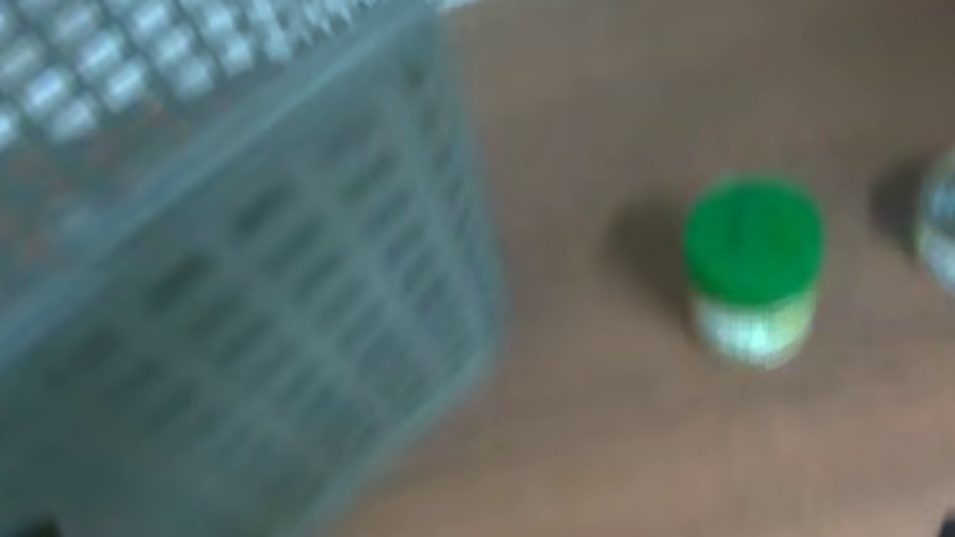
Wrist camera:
How wide is the green-lidded jar seen at (753, 234) where the fingers would close on it? ~2.4 inches
